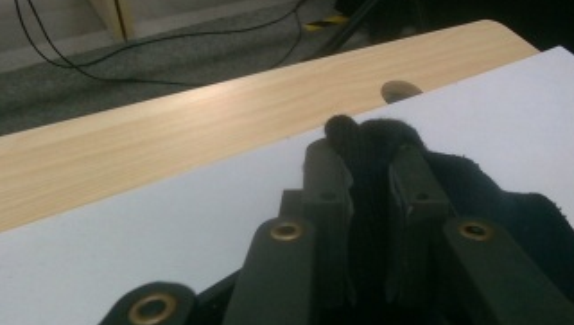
- How far from the camera would you say the surface at 400,248 is?
- 8.2 cm
- The surface at 264,153 is it farther from camera than the surface at 226,97?
- no
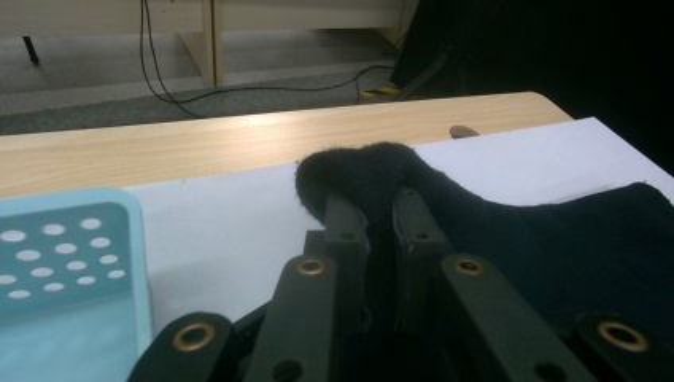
- How far from the camera would you say the surface at 40,244 is?
- 16.6 cm
- The surface at 657,144 is it farther from camera than the surface at 147,150?
- yes
